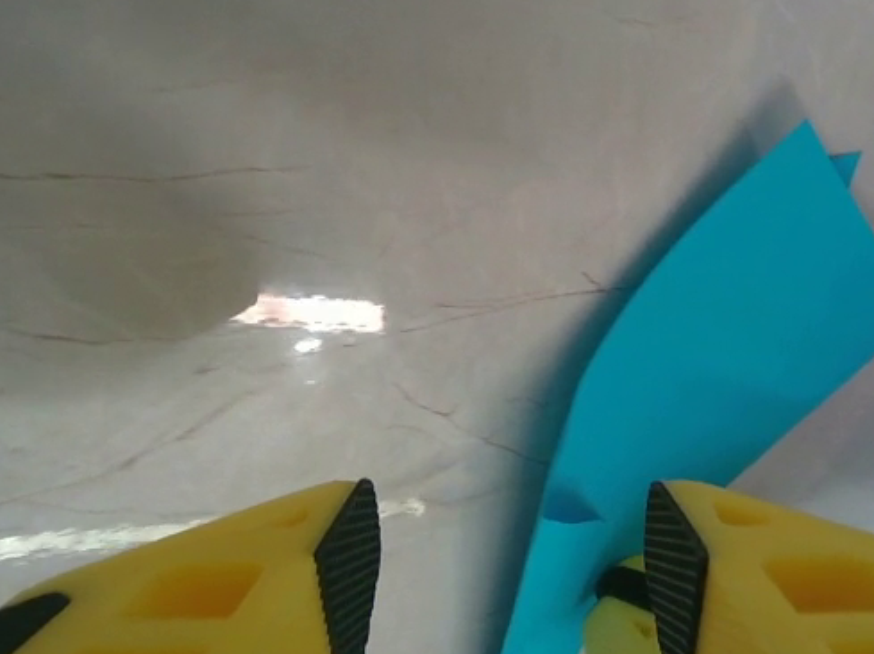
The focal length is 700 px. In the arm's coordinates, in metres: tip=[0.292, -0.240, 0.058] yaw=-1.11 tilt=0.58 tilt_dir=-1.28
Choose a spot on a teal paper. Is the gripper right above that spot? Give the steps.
Teal paper: pixel (771, 302)
Going straight down, the gripper lands at: (381, 353)
Offset right in the picture ≈ 0.098 m
Offset up in the picture ≈ -0.022 m, ignoring height (the point only appears above the landing spot because of the viewpoint)
Picture right, in the arm's axes = (cos(yaw), sin(yaw)) = (cos(-1.11), sin(-1.11)) = (0.445, -0.896)
Picture up, in the arm's axes = (-sin(yaw), cos(yaw)) = (0.896, 0.445)
Move = offset right × picture right + offset up × picture up = 0.098 × (0.445, -0.896) + (-0.022) × (0.896, 0.445) = (0.024, -0.098) m
New position = tip + move = (0.292, -0.240) + (0.024, -0.098) = (0.316, -0.338) m
Distance to move = √(0.024² + (-0.098)²) = 0.101 m
Lined up (within 0.02 m)? 0.101 ≥ 0.02, so no
